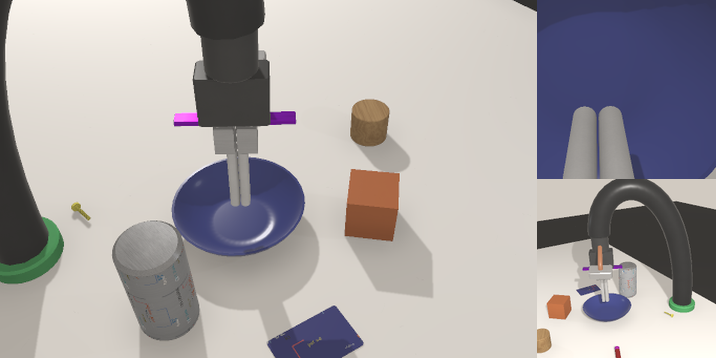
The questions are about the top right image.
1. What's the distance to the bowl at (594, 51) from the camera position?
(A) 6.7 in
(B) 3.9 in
(A)
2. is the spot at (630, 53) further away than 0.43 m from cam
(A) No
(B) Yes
(A)
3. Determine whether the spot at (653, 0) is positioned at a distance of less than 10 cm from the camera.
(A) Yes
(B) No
(B)
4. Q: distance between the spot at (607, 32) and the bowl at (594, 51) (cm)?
1.4 cm
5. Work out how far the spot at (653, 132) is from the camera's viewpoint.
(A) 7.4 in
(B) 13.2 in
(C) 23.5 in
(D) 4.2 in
(A)
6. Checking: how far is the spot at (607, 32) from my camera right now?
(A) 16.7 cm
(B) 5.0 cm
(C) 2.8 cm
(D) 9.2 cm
(A)
